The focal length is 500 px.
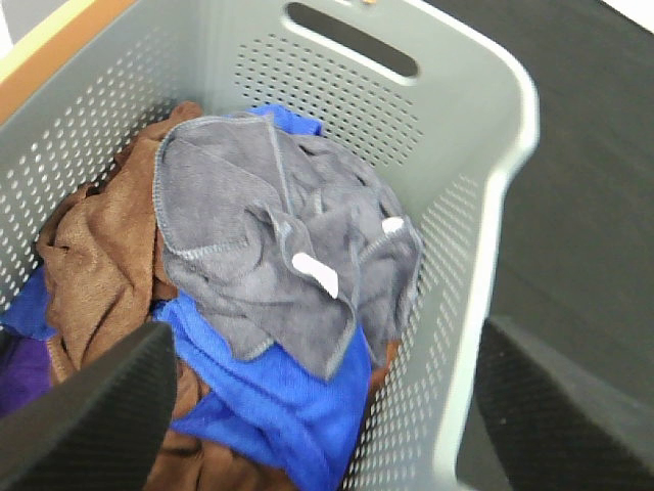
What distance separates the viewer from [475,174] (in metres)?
0.36

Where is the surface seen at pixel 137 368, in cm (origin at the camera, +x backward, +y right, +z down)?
(-9.2, -3.4, 2.6)

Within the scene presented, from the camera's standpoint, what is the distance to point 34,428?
0.07m

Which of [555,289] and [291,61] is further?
[555,289]

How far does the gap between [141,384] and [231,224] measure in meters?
0.25

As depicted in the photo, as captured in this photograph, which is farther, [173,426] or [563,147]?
[563,147]

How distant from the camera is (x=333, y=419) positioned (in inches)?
12.37

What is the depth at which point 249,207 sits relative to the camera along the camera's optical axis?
1.087ft

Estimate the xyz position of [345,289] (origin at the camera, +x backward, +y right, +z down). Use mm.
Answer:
(-367, 15, 49)

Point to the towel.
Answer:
(275, 236)

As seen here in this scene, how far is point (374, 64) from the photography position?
40.9cm

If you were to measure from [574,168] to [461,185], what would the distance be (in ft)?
0.99

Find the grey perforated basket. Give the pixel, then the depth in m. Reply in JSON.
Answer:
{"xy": [480, 133], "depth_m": 0.378}

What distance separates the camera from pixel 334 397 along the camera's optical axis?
319 millimetres

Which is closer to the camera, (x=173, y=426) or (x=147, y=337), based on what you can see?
(x=147, y=337)

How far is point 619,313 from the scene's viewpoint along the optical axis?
517 millimetres

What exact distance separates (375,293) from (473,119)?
151 millimetres

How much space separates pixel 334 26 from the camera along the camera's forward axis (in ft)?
2.01

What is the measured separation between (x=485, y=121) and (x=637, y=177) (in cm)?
37.6

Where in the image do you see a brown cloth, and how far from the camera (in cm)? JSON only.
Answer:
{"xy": [103, 256], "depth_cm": 31.7}

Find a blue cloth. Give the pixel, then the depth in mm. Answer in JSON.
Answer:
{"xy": [275, 410], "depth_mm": 308}
